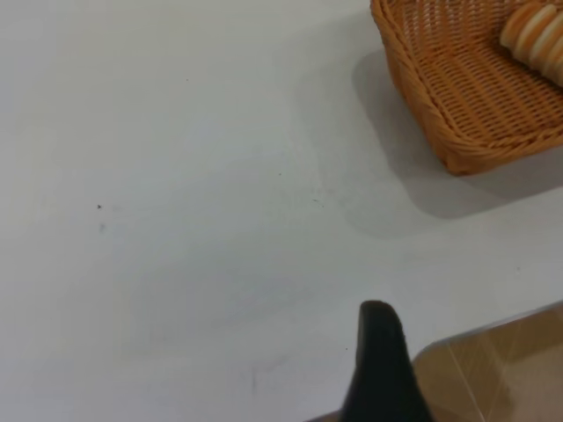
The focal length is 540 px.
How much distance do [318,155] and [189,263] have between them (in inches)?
6.21

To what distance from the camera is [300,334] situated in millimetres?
427

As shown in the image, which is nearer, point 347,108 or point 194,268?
point 194,268

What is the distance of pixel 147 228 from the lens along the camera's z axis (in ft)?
1.57

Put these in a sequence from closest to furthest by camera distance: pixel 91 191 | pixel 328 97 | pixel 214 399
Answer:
pixel 214 399
pixel 91 191
pixel 328 97

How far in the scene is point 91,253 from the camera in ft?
1.54

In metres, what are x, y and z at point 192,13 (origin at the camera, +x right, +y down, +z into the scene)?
(-0.106, -0.227, 0.604)

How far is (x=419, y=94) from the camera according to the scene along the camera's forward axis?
415 millimetres

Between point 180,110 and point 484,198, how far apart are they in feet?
0.99

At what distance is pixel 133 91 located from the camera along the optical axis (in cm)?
55.4

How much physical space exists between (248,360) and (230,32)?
0.36m

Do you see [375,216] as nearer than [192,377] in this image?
No

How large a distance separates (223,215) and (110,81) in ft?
0.67

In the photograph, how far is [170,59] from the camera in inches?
22.57

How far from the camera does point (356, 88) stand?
54.6cm

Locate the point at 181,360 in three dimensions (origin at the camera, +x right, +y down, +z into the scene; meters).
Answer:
(-0.083, 0.111, 0.421)

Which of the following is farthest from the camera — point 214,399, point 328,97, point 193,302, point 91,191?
point 328,97

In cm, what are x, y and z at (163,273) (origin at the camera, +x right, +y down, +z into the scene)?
(-10.5, 4.8, 45.7)

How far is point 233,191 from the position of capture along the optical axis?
19.41 inches

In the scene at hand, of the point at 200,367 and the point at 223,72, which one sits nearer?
the point at 200,367

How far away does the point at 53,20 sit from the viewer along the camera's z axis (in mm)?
604

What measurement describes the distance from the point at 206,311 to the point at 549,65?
376mm
